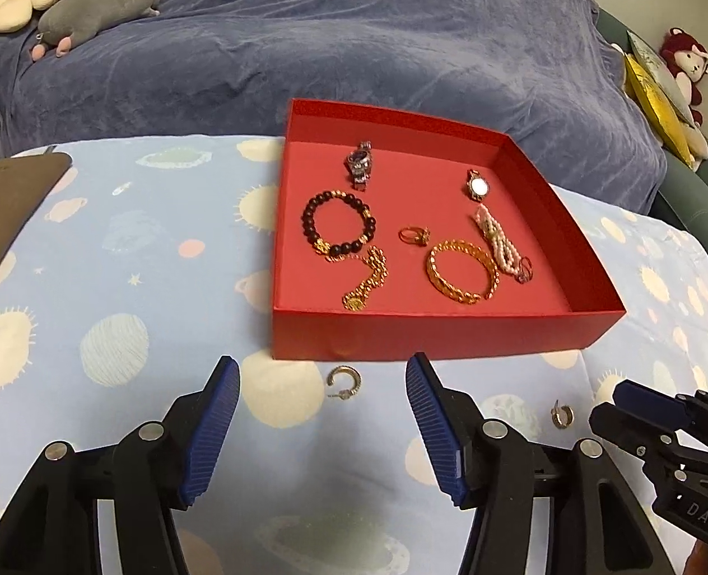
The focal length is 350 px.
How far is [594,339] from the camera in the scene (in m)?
0.217

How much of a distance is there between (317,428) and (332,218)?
0.158 m

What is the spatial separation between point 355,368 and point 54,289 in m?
0.212

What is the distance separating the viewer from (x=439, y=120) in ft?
1.045

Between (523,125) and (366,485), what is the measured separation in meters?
0.871

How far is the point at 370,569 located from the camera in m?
0.124

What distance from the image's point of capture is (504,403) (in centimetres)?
19.2

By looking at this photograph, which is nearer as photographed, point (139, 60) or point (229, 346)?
point (229, 346)

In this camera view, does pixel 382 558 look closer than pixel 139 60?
Yes

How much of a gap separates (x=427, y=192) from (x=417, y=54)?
57.8cm

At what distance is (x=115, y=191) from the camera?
24.1 centimetres

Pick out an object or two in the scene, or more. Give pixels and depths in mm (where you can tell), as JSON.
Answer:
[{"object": "dark bead bracelet", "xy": [336, 228]}, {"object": "gold bangle", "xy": [459, 270]}, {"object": "blue-covered sofa", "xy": [323, 29], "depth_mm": 682}, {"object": "red tray", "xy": [434, 335], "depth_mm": 176}]

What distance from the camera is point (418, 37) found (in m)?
0.771

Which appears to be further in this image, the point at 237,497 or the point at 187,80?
the point at 187,80

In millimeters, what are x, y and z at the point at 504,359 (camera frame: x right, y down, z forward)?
(100, 48, 212)

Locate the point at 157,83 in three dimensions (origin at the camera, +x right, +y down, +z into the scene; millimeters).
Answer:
(-421, -448, 571)

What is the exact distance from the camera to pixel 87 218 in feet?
0.711

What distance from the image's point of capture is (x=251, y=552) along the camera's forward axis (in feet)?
0.392
